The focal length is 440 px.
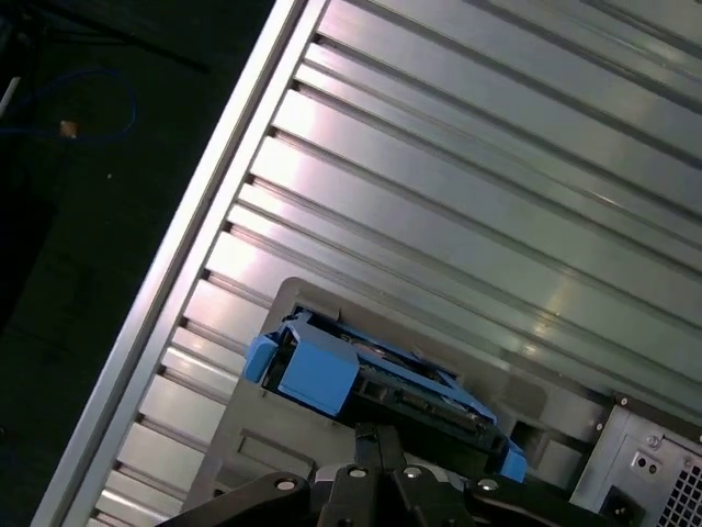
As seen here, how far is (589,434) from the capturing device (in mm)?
329

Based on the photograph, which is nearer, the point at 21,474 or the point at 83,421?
the point at 83,421

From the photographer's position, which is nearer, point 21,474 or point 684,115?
point 684,115

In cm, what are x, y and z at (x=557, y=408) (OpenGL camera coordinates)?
(15.8, -10.7, -32.9)

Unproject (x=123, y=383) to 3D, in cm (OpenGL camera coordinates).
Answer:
(-17.4, -8.7, -32.7)

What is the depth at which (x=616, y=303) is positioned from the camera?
331 millimetres

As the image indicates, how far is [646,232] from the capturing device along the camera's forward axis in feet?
1.089

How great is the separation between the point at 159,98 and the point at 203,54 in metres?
0.165

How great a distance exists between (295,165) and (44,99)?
3.751ft

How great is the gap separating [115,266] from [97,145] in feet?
1.047

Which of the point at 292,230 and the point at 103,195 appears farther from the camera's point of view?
the point at 103,195

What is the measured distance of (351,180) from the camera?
0.327 metres

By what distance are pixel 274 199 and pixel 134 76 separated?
1.058 m

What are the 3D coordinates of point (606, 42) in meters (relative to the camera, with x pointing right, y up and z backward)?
(0.196, 0.175, -0.331)

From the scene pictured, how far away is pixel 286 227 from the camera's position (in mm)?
328

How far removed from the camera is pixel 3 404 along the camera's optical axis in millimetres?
1124

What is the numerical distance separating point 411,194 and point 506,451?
20.5cm

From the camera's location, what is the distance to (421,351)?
31.7 centimetres

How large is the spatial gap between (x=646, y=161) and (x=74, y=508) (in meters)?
0.508

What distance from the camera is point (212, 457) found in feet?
1.034

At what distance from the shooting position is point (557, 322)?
33.0 cm
